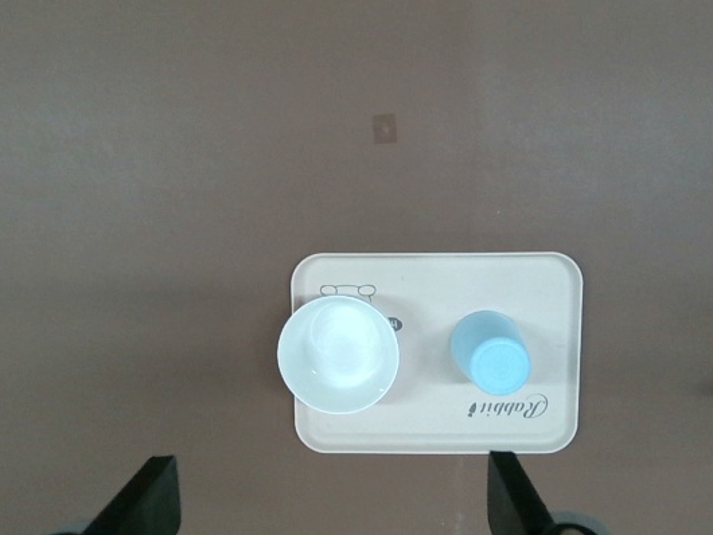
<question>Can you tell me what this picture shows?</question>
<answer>A white bowl and a light blue cup rest on a pale rectangular tray on a brown surface, with dark gripper fingers at the bottom edge.</answer>
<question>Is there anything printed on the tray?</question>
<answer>Yes, it has dark lettering that looks like "Rabbit" upside down, plus part of a line drawing.</answer>
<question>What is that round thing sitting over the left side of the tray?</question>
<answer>A white bowl</answer>
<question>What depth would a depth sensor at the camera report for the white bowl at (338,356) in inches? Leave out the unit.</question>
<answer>21.8</answer>
